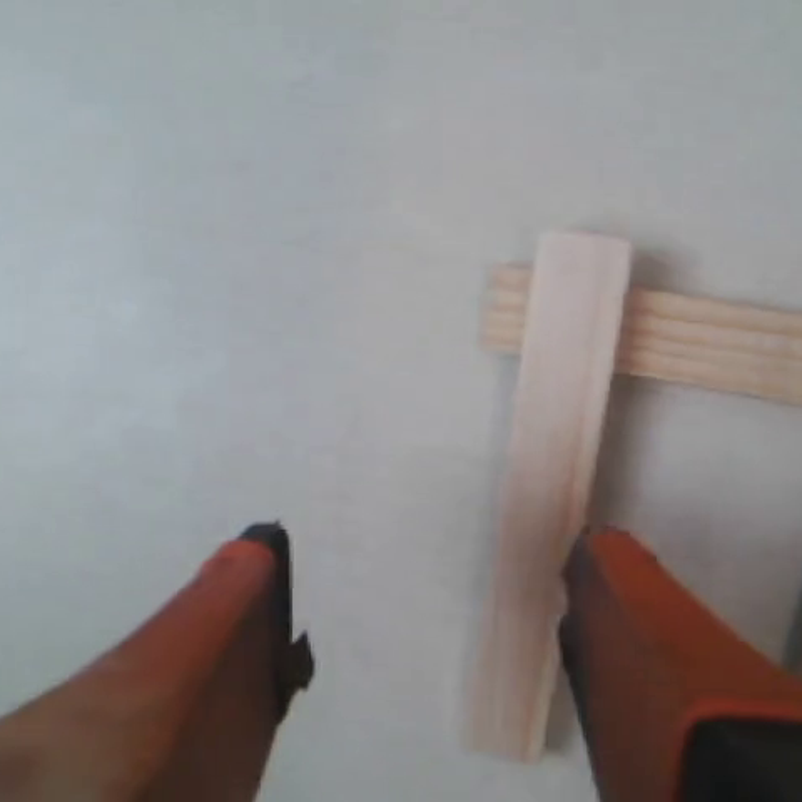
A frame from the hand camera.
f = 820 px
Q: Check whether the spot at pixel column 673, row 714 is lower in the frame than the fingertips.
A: Yes
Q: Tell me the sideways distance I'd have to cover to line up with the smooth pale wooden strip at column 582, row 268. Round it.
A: Right 3 cm
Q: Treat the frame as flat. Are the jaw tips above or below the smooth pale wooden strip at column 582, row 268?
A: Below
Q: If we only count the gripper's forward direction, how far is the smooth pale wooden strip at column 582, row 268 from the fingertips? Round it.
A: 5 cm
